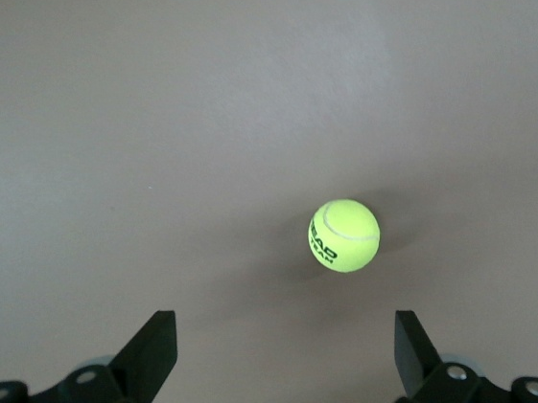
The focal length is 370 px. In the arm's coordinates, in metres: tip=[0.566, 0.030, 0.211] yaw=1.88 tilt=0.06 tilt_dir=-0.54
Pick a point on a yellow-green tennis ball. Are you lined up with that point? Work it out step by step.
Yellow-green tennis ball: at (343, 230)
Going straight down, the gripper lands at: (309, 212)
Error right in the picture ~ 0.031 m
Error up in the picture ~ -0.004 m
Picture right, in the arm's axes = (cos(yaw), sin(yaw)) = (cos(1.88), sin(1.88)) = (-0.304, 0.953)
Picture up, in the arm's axes = (-sin(yaw), cos(yaw)) = (-0.953, -0.304)
Move = error right * picture right + error up * picture up = 0.031 * (-0.304, 0.953) + (-0.004) * (-0.953, -0.304) = (-0.006, 0.031) m
Target = tip + move = (0.566, 0.030) + (-0.006, 0.031) = (0.560, 0.061) m
Length of the move = sqrt((-0.006)**2 + 0.031**2) = 0.032 m
Lined up (within 0.02 m)? 0.032 >= 0.02, so no
